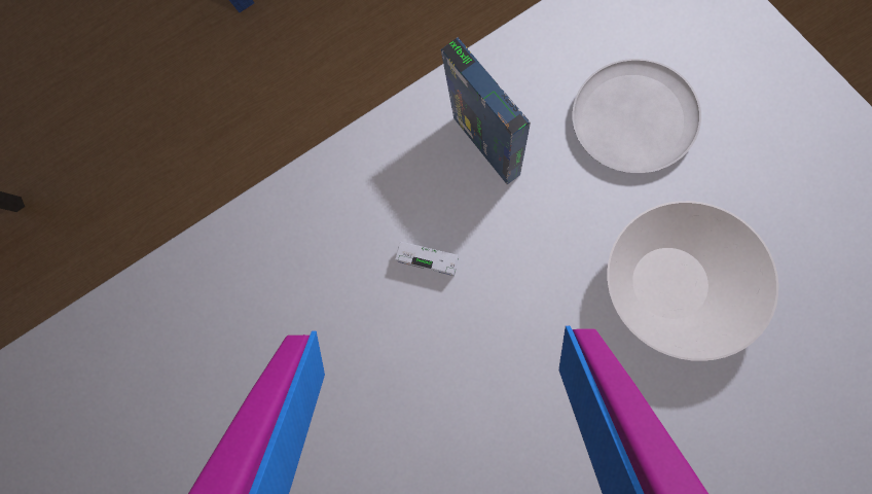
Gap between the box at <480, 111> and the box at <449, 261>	10.6 cm
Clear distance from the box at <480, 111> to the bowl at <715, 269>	12.6 cm
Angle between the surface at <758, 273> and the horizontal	54 deg
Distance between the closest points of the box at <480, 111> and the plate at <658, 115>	7.5 cm
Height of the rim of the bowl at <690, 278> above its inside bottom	5.0 cm
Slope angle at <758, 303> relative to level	54 deg
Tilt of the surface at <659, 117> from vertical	90 deg
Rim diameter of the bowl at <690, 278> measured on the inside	15.4 cm
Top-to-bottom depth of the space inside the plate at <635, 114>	1.3 cm
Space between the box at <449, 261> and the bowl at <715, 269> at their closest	15.9 cm
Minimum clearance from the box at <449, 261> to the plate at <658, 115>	19.2 cm
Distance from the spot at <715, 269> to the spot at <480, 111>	30.2 cm
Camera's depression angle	78 deg
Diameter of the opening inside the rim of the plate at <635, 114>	13.7 cm
